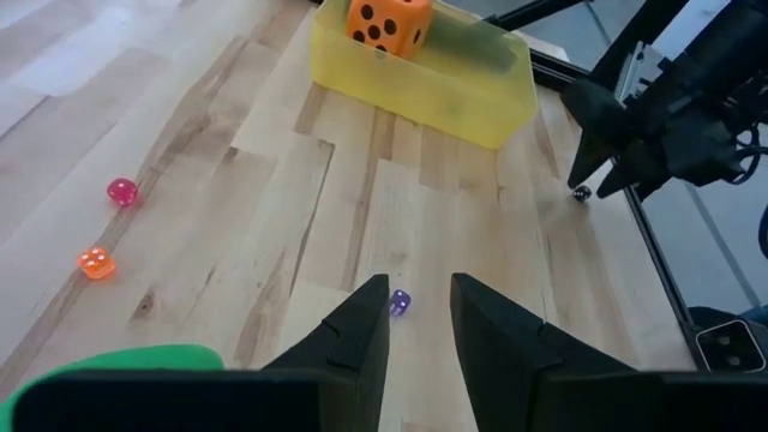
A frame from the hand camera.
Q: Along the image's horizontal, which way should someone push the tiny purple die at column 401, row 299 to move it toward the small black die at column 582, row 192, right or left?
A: right
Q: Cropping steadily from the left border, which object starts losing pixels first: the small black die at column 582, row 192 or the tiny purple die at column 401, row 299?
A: the tiny purple die
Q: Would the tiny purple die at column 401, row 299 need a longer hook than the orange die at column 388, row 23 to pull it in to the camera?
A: no
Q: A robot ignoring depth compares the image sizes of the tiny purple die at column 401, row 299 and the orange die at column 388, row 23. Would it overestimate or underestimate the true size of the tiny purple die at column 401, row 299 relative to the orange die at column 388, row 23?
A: overestimate
